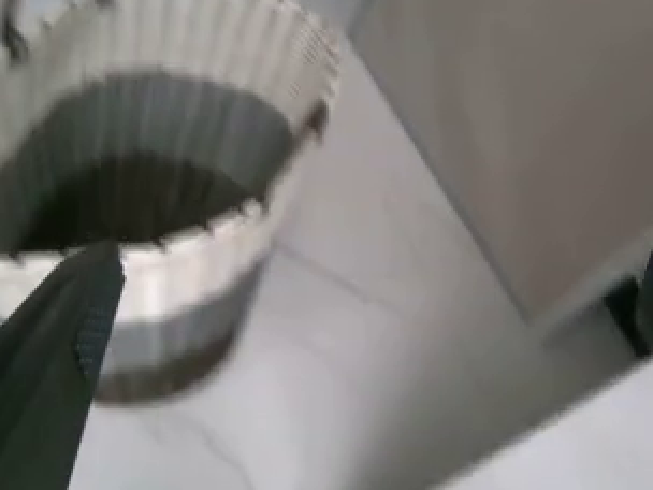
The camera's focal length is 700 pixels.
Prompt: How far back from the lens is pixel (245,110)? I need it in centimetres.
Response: About 101.7 cm

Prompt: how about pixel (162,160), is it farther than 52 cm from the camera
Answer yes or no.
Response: Yes

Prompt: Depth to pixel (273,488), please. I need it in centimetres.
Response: About 101.7 cm

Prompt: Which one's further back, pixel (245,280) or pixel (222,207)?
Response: Pixel (222,207)

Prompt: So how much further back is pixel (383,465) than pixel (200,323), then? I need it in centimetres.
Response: About 28.2 cm

